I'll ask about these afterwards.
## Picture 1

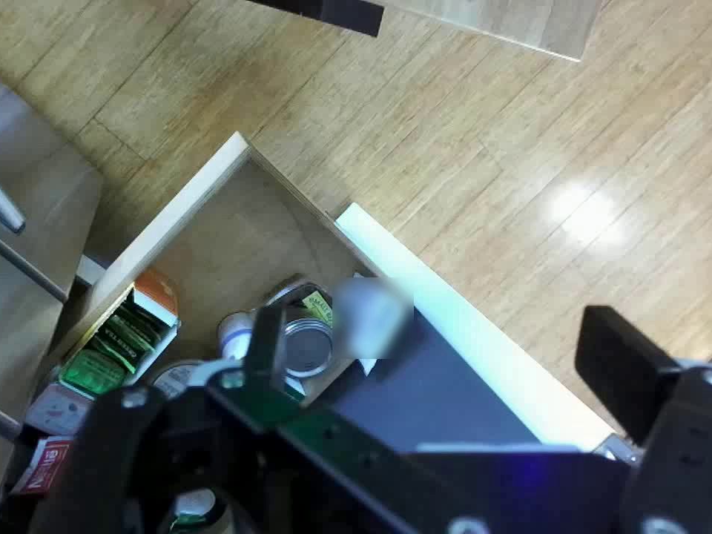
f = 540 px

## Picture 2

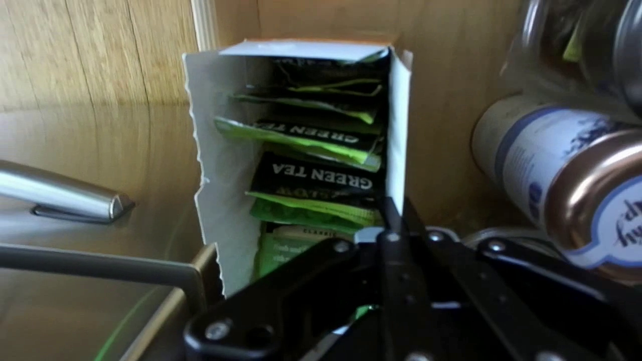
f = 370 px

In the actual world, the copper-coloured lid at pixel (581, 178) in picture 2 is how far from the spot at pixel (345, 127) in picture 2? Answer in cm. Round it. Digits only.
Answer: 10
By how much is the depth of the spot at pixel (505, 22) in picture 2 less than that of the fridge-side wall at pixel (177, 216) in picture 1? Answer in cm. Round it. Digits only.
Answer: 43
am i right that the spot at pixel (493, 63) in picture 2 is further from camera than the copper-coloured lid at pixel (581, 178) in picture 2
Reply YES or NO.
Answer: YES
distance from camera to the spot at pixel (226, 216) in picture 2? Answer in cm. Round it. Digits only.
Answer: 18
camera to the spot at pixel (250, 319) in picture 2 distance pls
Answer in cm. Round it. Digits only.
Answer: 9
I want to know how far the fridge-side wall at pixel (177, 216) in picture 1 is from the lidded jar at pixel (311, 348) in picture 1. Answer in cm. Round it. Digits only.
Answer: 24
